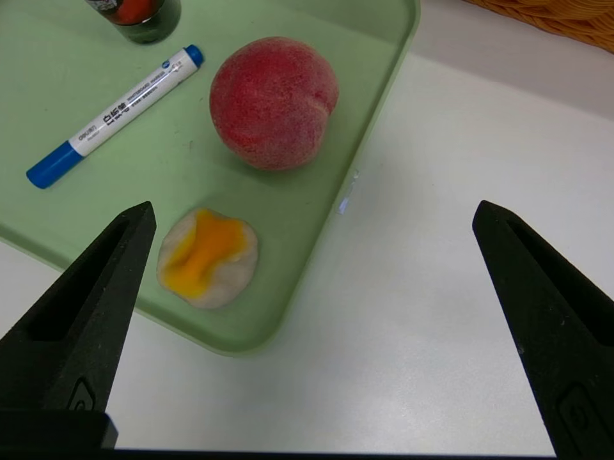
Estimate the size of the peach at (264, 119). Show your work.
True size ~ 6.9 cm
Opposite edges: (248, 163), (294, 40)
Size in the image = sqrt((294 - 248)**2 + (163 - 40)**2) = 131 px
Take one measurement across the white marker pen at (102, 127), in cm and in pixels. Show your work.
True size ~ 14.5 cm
Opposite edges: (32, 183), (199, 51)
Size in the image = sqrt((199 - 32)**2 + (183 - 51)**2) = 213 px
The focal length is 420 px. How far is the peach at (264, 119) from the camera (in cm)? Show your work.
Depth = focal length * true size / size in the image = 420 * 6.9 / 131 = 22.1 cm
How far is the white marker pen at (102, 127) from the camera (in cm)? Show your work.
Depth = focal length * true size / size in the image = 420 * 14.5 / 213 = 28.6 cm
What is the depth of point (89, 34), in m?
0.303
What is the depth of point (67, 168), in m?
0.287
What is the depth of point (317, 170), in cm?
26.9
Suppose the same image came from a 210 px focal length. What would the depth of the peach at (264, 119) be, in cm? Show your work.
Depth = focal length * true size / size in the image = 210 * 6.9 / 131 = 11.1 cm
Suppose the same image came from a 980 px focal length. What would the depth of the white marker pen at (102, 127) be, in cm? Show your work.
Depth = focal length * true size / size in the image = 980 * 14.5 / 213 = 66.7 cm
